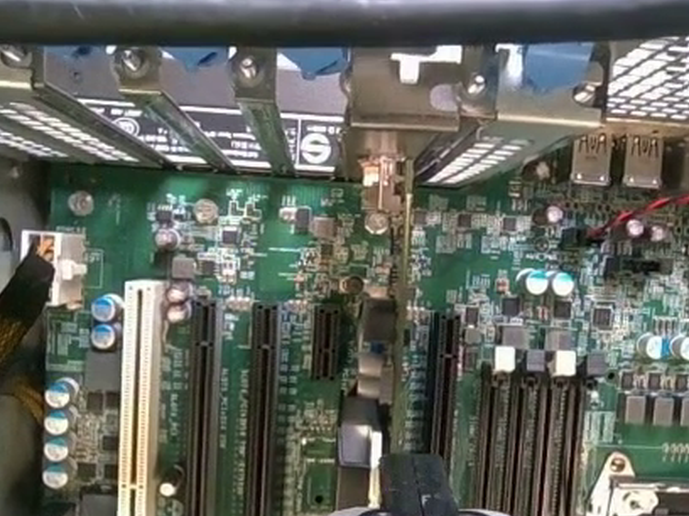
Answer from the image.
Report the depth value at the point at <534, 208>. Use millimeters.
Estimated at 233 mm.

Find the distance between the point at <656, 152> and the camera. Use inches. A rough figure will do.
It's about 9 in away.

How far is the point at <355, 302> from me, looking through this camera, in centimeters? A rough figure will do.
The depth is 23 cm.

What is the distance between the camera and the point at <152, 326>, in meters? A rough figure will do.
Roughly 0.22 m from the viewpoint.

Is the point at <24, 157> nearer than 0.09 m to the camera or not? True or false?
false

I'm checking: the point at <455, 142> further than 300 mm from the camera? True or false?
false

